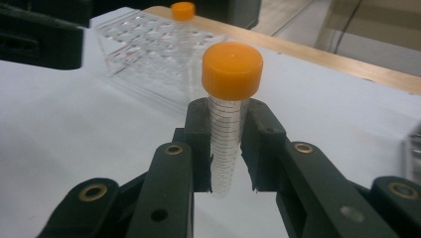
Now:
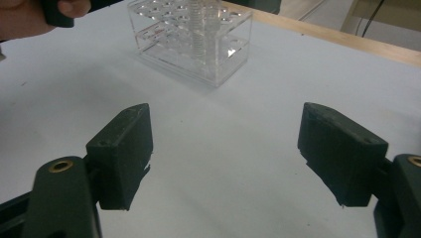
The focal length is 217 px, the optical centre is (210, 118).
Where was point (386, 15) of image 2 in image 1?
[358, 26]
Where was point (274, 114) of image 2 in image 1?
hidden
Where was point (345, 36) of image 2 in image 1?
[319, 53]
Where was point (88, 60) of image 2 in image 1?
[54, 85]
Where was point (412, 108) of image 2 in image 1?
[386, 130]
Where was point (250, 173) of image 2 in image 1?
[228, 212]
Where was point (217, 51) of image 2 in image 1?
[191, 77]
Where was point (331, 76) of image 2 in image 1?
[308, 98]
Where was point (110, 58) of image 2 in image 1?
[78, 81]
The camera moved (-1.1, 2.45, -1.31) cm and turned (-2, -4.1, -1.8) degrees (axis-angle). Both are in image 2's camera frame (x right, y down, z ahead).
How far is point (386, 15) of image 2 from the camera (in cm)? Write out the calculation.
Match in image 1: (358, 26)
Lens distortion: small
With the camera's turn undone = (358, 26) rotated by (2, 4.1, 1.8) degrees = (388, 17)
Disparity in x = 388 - 386 = 2 px, too small to triangulate
Depth by eye ~ 116.8 cm
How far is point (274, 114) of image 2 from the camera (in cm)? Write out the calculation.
Match in image 1: hidden, so can't triangulate
Depth by eye ~ 25.2 cm
